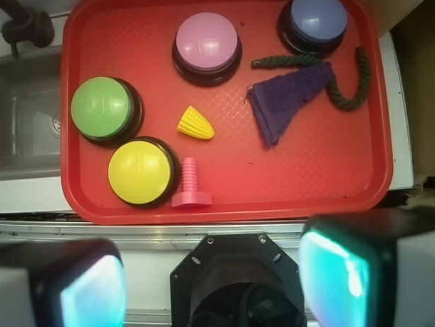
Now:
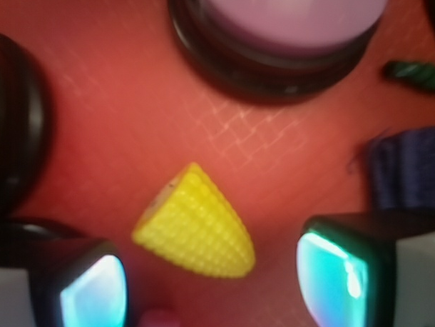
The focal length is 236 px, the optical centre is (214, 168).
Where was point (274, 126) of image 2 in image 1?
[215, 92]
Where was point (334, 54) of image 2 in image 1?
[223, 67]
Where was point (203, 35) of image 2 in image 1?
[186, 69]
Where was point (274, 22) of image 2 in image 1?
[203, 63]
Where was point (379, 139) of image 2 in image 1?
[250, 89]
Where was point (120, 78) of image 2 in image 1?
[162, 87]
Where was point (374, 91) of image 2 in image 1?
[250, 73]
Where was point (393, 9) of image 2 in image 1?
[256, 39]
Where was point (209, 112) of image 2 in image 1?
[193, 92]
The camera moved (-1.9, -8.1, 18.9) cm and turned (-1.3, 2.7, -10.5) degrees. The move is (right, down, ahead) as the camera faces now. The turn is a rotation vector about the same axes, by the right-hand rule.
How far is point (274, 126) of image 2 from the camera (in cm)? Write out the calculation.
In image 1: (215, 92)
Lens distortion: small
Without the rotation = (215, 92) rotated by (1.3, -2.7, 10.5) degrees = (218, 87)
Disparity in x = 218 - 274 = -56 px
Pixels from centre = 218 - 214 = 4 px
Depth = (focal length * move right - pixels from centre * move ahead) / disparity = (236 * (-1.9) - 4 * 18.9) / (-56) = (-448.4 - 75.6) / (-56) = -524 / (-56) = 9.4 cm
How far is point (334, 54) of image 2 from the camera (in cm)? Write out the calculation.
In image 1: (223, 67)
Lens distortion: too large to triangulate
Estimated depth: about 7.4 cm
